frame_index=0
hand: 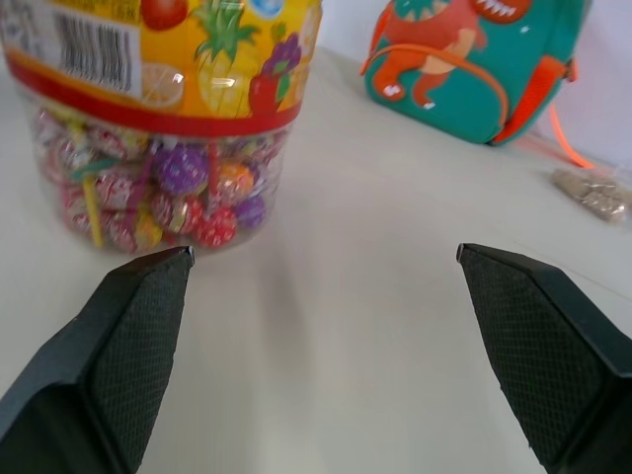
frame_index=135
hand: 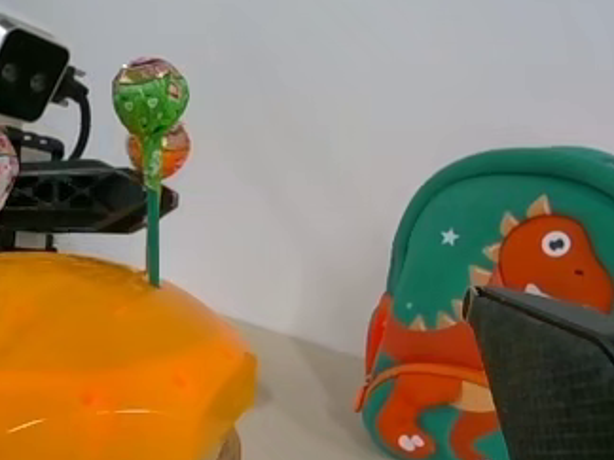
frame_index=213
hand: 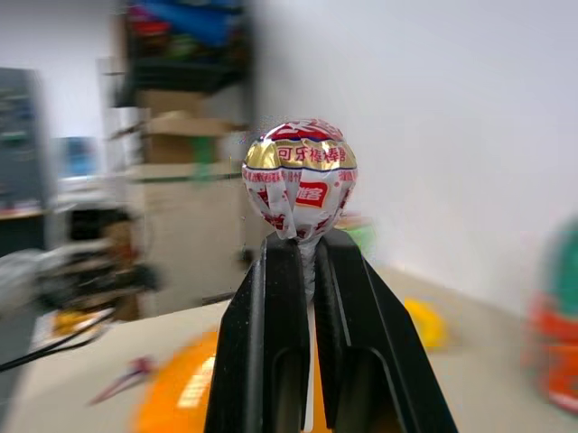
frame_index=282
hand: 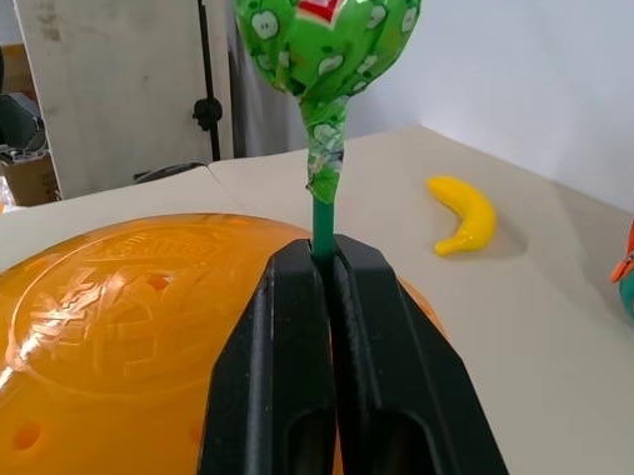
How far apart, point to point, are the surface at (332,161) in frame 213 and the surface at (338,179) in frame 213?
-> 4 mm
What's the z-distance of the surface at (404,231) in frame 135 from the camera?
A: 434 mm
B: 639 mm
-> B
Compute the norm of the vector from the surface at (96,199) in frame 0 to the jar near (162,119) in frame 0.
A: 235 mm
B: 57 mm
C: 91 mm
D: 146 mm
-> B
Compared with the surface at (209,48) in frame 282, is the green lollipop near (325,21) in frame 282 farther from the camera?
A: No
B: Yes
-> A
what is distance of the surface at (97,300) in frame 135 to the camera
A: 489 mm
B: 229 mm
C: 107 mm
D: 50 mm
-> B
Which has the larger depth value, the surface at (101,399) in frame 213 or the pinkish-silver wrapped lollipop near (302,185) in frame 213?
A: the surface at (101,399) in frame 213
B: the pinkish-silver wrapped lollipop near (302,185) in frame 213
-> A
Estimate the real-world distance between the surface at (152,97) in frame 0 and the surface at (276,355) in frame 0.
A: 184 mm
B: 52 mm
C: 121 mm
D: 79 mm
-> C
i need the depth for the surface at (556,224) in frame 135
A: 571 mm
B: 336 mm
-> A
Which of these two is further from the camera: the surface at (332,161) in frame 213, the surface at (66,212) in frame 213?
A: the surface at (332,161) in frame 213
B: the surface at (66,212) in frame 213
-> B
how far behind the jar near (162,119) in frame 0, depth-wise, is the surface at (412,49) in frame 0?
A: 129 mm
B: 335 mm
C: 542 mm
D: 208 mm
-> B
